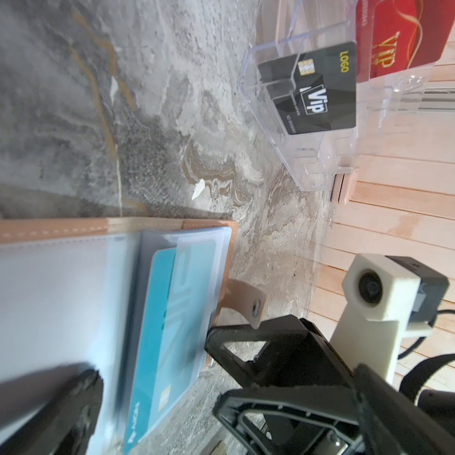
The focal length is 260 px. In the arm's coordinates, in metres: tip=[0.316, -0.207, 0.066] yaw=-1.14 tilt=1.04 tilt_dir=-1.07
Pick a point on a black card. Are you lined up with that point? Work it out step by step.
Black card: pixel (319, 108)
Going straight down, the gripper lands at: (153, 337)
Error right in the picture ~ 0.149 m
Error up in the picture ~ 0.088 m
Picture right, in the arm's axes = (cos(yaw), sin(yaw)) = (cos(-1.14), sin(-1.14)) = (0.418, -0.909)
Picture up, in the arm's axes = (-sin(yaw), cos(yaw)) = (0.909, 0.418)
Move = error right * picture right + error up * picture up = 0.149 * (0.418, -0.909) + 0.088 * (0.909, 0.418) = (0.142, -0.099) m
Target = tip + move = (0.316, -0.207) + (0.142, -0.099) = (0.458, -0.306) m
Length of the move = sqrt(0.142**2 + (-0.099)**2) = 0.173 m
Lined up (within 0.02 m)? 0.173 >= 0.02, so no
